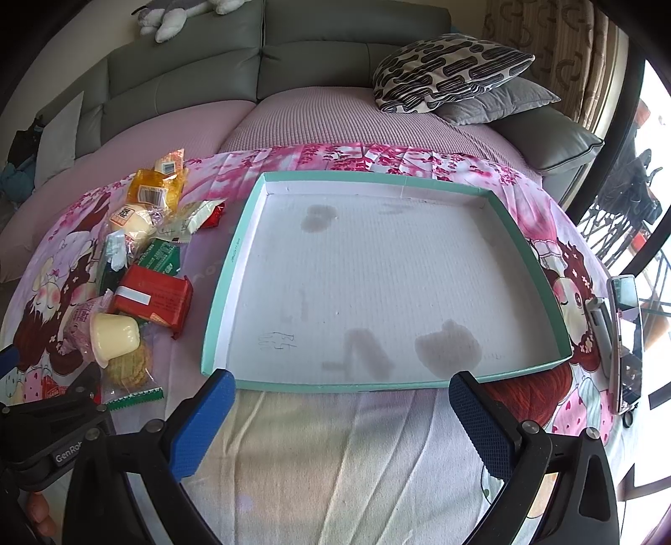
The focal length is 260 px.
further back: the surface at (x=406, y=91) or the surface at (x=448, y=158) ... the surface at (x=406, y=91)
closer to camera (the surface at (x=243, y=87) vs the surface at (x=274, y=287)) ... the surface at (x=274, y=287)
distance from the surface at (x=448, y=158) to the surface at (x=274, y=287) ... 37.7 centimeters
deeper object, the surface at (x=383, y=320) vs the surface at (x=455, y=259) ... the surface at (x=455, y=259)
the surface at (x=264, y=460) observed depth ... 13.7 centimeters
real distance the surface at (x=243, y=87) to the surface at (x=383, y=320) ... 100.1 centimeters
